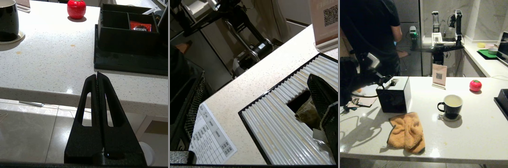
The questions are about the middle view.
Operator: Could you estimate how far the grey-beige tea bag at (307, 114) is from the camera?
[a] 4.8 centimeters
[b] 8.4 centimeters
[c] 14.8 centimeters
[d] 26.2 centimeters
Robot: c
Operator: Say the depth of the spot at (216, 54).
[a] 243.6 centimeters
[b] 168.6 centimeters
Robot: b
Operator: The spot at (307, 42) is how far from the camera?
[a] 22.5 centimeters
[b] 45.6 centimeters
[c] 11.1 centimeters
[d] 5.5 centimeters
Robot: b
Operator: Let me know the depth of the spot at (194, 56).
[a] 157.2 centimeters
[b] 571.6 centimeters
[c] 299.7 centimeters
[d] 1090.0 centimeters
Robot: a
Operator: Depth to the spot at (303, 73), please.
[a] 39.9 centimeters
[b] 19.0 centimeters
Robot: b
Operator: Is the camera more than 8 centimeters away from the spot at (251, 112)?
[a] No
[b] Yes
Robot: b
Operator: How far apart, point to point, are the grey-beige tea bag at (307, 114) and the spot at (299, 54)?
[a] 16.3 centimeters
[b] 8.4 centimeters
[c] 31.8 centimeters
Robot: c
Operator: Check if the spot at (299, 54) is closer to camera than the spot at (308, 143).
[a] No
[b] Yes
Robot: a
